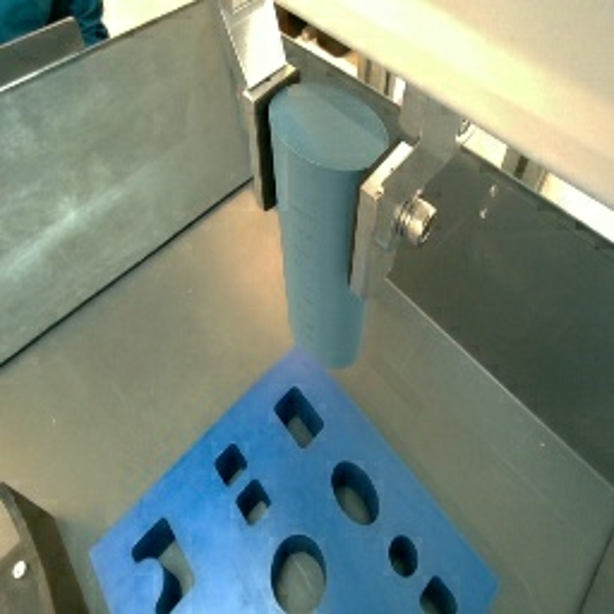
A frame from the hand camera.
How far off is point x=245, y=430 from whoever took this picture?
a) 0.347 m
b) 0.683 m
a
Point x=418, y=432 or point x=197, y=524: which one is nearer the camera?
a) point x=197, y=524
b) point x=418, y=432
a
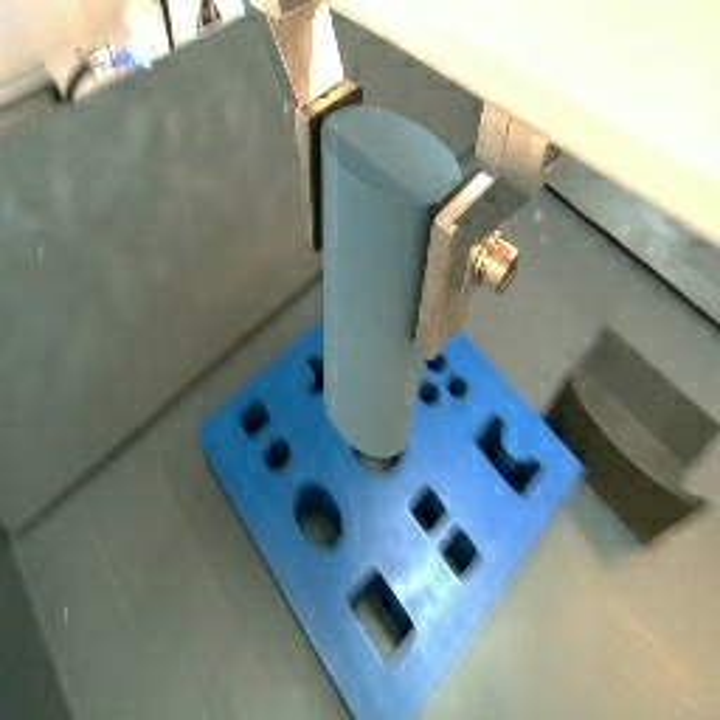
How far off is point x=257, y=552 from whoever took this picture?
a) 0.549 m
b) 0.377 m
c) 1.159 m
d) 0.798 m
b
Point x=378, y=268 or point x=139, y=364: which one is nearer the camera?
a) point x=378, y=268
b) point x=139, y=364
a
